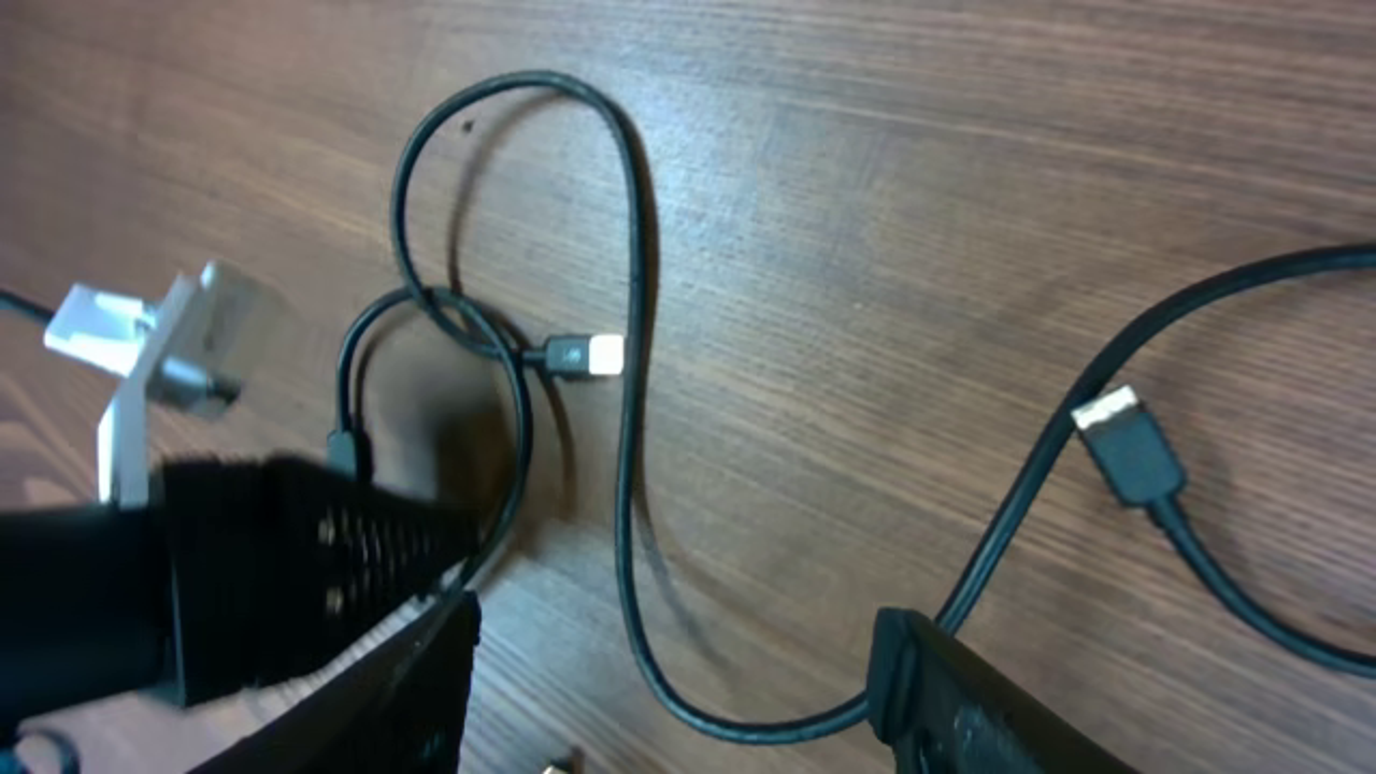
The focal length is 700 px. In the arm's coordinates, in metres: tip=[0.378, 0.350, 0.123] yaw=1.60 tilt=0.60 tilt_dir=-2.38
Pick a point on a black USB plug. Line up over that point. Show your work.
Black USB plug: pixel (1114, 422)
Spot straight below the gripper: (859, 500)
Offset right in the picture ≈ 0.063 m
Offset up in the picture ≈ 0.027 m
Picture right, in the arm's axes = (cos(yaw), sin(yaw)) = (cos(1.60), sin(1.60)) = (-0.029, 1.000)
Picture up, in the arm's axes = (-sin(yaw), cos(yaw)) = (-1.000, -0.029)
Move = offset right · picture right + offset up · picture up = 0.063 · (-0.029, 1.000) + 0.027 · (-1.000, -0.029) = (-0.029, 0.062) m
Target = tip + move = (0.378, 0.350) + (-0.029, 0.062) = (0.349, 0.412) m
Distance to move = √((-0.029)² + 0.062²) = 0.068 m
Lined up before moving (within 0.02 m)? 0.068 ≥ 0.02, so no
